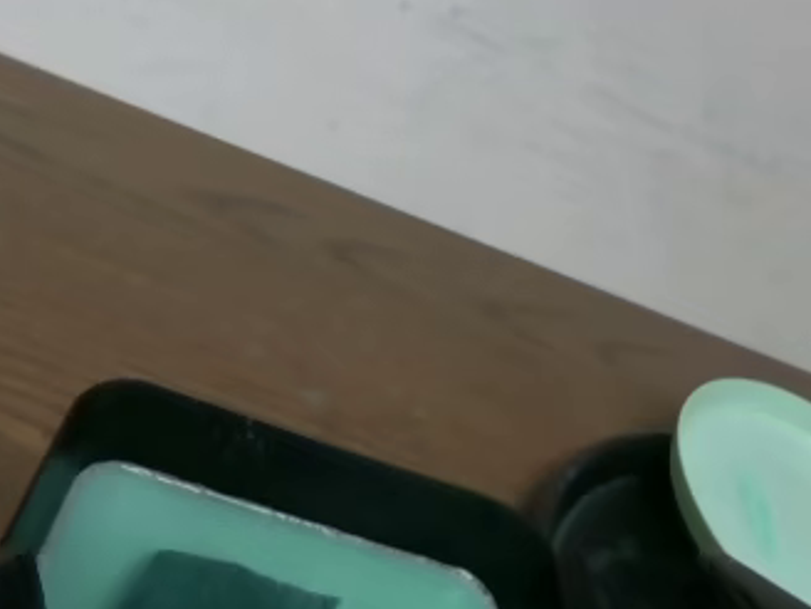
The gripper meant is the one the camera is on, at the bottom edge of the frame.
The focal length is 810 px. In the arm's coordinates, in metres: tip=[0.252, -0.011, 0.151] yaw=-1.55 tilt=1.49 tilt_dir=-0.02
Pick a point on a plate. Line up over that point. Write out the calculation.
Plate: pixel (797, 501)
Spot straight below the gripper: below the image
Offset right in the image ≈ 0.330 m
Offset up in the image ≈ 0.269 m
Image right, in the arm's axes = (cos(yaw), sin(yaw)) = (cos(-1.55), sin(-1.55)) = (0.021, -1.000)
Image up, in the arm's axes = (-sin(yaw), cos(yaw)) = (1.000, 0.021)
Move = offset right × image right + offset up × image up = 0.330 × (0.021, -1.000) + 0.269 × (1.000, 0.021) = (0.276, -0.324) m
Goal = tip + move = (0.252, -0.011) + (0.276, -0.324) = (0.528, -0.335) m
Distance to move = √(0.276² + (-0.324)²) = 0.426 m
Lined up already (within 0.02 m)? 0.426 ≥ 0.02, so no
